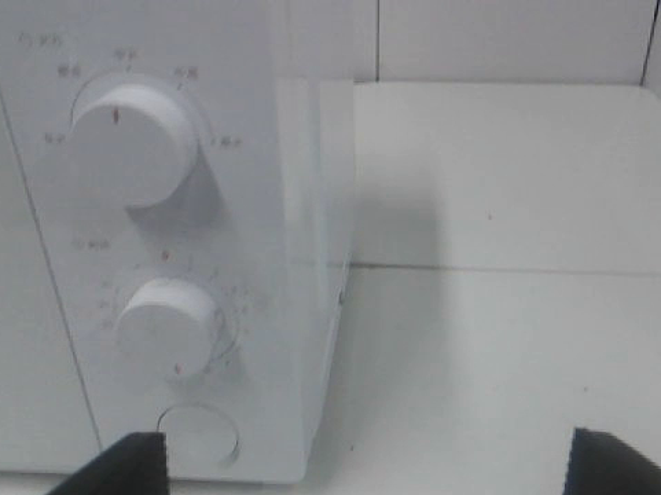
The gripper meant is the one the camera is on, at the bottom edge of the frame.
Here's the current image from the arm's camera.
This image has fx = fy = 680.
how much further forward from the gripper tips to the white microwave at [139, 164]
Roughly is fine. 12 centimeters.
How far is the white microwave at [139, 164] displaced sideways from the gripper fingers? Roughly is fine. 7 centimeters to the left.
